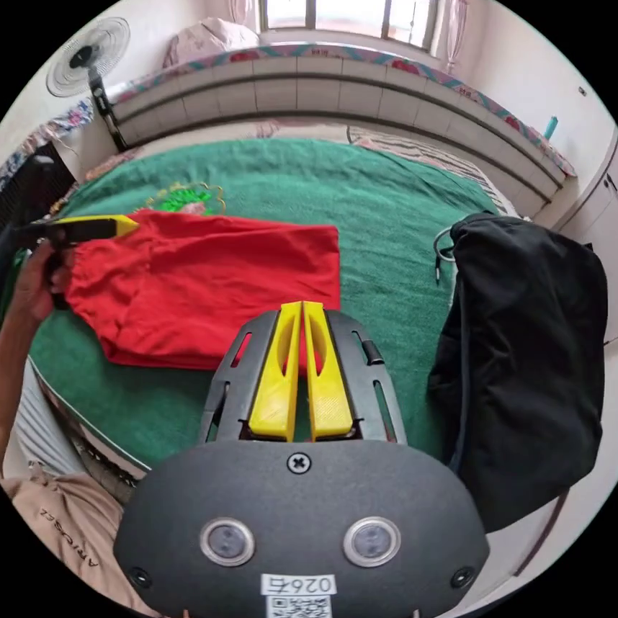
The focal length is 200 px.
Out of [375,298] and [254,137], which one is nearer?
[375,298]

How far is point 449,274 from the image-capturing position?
0.358 m

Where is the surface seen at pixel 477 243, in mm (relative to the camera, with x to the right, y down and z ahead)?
(234, -90, 216)

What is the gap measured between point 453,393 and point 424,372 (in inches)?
2.33

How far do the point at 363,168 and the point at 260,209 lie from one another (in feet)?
1.067

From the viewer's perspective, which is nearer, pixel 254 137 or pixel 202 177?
pixel 202 177

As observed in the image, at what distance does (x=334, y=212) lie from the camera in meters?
0.407

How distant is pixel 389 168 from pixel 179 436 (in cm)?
78.5

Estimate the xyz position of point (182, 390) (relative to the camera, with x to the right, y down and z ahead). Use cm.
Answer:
(-19.3, 12.5, 26.0)

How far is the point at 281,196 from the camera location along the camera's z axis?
420mm

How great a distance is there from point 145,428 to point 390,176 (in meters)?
0.789

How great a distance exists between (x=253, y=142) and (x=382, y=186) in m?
0.448

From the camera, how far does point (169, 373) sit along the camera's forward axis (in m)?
0.268

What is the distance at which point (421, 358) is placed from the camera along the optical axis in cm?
29.5

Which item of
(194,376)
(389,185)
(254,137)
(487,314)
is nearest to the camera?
(487,314)

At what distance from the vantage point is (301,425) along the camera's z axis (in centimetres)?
24.0

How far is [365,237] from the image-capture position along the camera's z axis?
38.3cm

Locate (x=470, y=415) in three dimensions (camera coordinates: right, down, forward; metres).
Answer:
(0.211, 0.139, 0.191)

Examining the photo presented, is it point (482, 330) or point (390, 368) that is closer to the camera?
point (482, 330)

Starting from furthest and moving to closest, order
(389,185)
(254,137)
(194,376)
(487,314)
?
(254,137) → (389,185) → (194,376) → (487,314)

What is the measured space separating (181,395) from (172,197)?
1.689 ft

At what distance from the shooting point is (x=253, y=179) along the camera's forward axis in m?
0.456

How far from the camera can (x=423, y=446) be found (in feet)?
0.783
